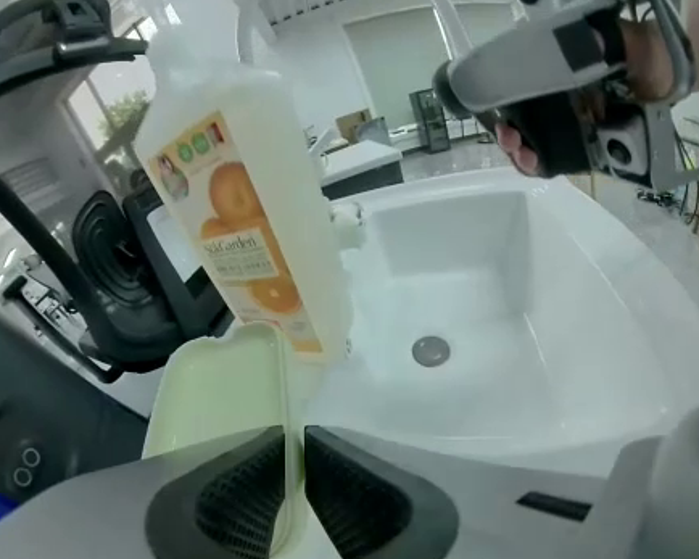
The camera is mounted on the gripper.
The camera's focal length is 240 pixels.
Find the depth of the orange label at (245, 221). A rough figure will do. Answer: 14 centimeters.
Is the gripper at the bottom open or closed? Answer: Closed
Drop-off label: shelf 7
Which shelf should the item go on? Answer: The item should go on shelf 7.
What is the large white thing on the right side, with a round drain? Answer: A white sink basin
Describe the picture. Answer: A gripper holds the edge of a pale green tray beside a white sink, with a large bottle with oranges on its label nearby and another hand-held gripper at the upper right.
